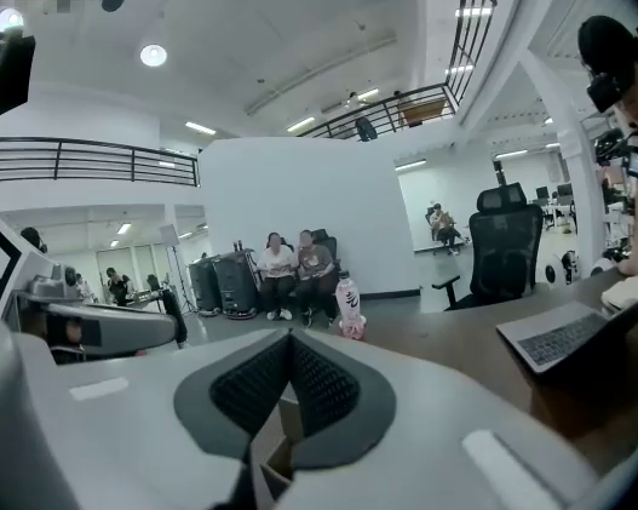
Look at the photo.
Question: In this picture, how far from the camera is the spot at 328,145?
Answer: about 93.6 in

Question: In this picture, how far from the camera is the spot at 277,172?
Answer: about 106.3 in

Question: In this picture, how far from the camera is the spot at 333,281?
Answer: about 85.9 in

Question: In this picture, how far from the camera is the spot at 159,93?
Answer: about 97.7 in

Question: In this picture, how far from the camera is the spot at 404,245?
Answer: about 89.7 in

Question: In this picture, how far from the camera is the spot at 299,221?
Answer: about 107.2 in

